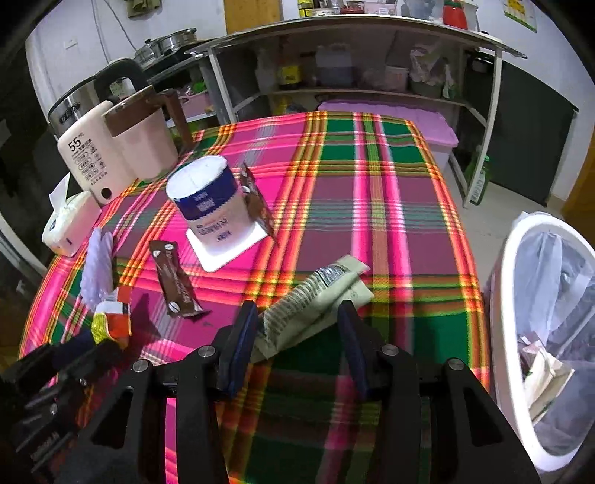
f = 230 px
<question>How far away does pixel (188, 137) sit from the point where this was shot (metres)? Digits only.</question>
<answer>0.271</answer>
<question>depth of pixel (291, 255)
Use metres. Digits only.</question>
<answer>0.157</answer>
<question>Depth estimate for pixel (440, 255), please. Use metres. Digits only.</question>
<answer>0.134</answer>
